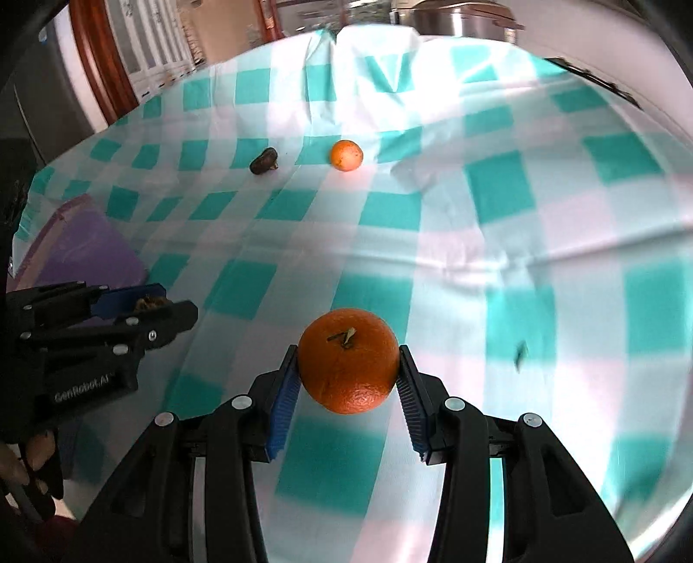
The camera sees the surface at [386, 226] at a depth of 0.233 meters.
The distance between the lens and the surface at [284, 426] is 0.081 meters.
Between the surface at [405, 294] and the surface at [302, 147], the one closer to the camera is the surface at [405, 294].
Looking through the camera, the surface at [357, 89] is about 0.275 meters away.
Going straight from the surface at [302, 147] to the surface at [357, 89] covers 0.114 meters.
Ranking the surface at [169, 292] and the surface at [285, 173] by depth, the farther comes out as the surface at [285, 173].
